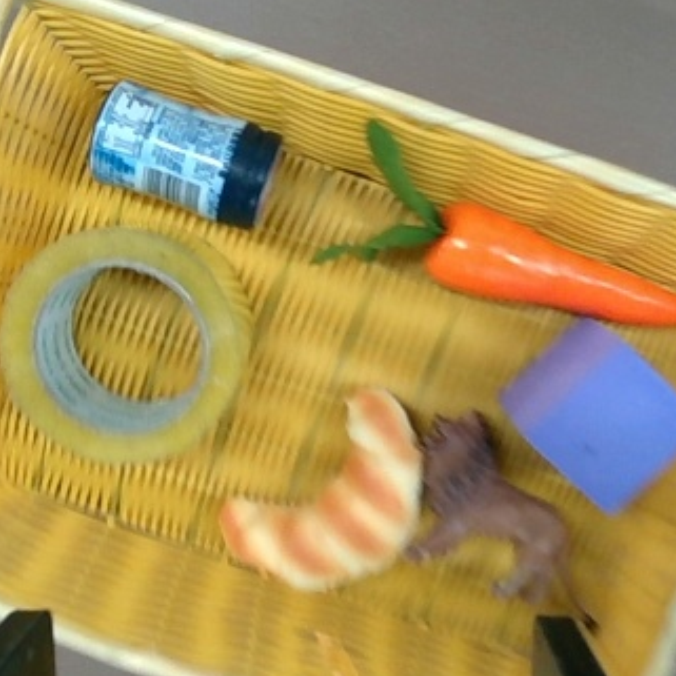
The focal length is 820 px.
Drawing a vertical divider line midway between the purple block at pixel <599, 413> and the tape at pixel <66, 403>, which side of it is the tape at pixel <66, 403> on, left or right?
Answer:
Left.
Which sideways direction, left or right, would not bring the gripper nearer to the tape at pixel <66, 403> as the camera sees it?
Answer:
Right.
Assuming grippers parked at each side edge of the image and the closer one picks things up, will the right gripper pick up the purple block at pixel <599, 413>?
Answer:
Yes.
